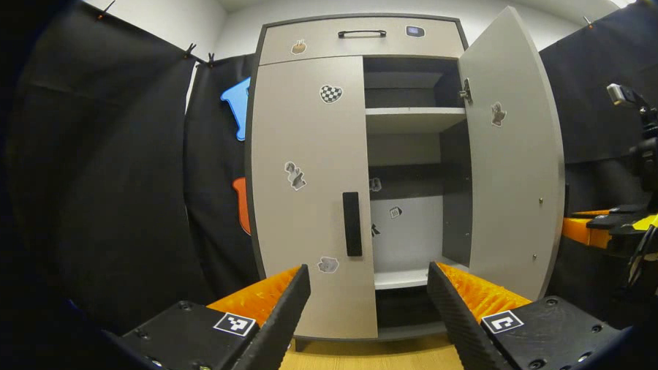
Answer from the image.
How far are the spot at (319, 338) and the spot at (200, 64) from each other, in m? approx. 1.369 m
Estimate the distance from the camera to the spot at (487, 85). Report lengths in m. approx. 0.308 m
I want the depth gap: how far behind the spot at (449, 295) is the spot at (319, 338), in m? approx. 0.395 m
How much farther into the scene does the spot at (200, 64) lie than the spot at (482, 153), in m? approx. 0.558 m
